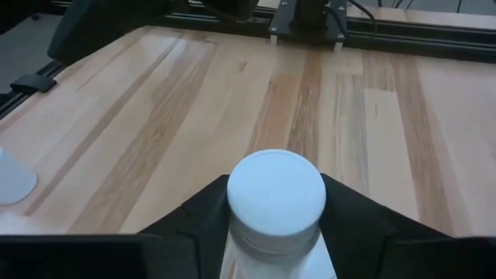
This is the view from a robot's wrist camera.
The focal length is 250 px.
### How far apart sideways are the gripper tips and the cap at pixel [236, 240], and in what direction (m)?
Left: 0.015 meters.

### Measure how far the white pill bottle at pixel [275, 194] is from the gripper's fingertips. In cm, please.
2.0 centimeters.

